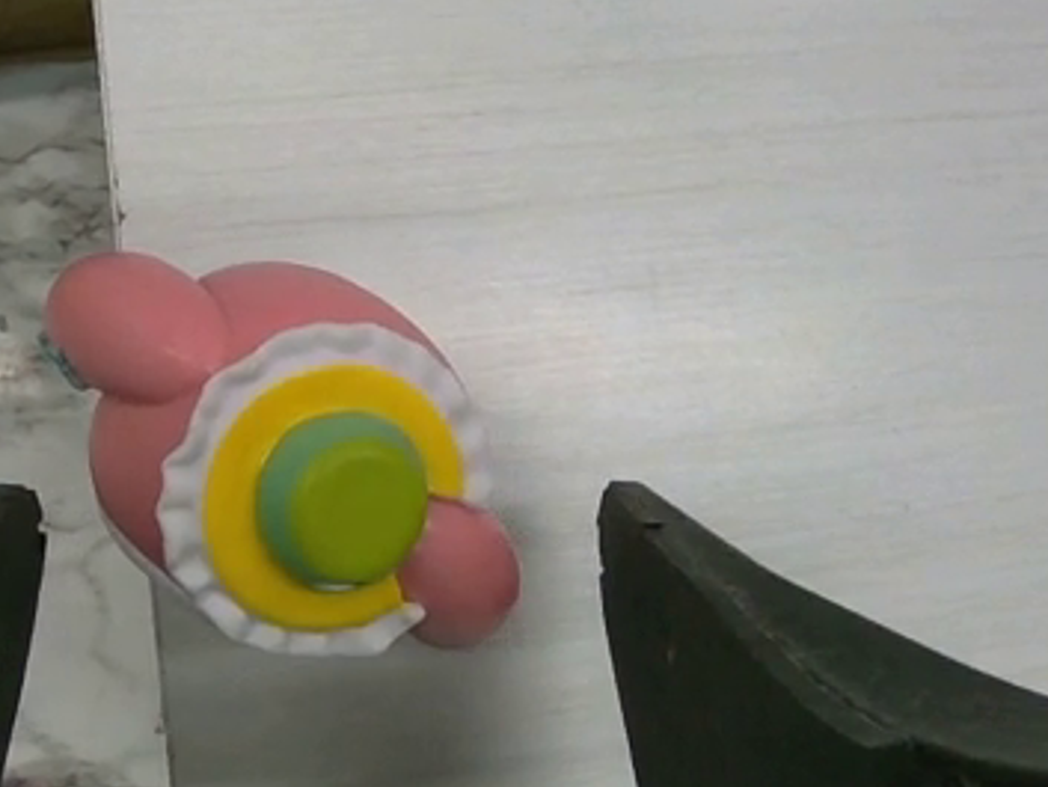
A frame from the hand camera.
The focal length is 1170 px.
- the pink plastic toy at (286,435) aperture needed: 4 cm
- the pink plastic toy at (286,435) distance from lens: 11 cm
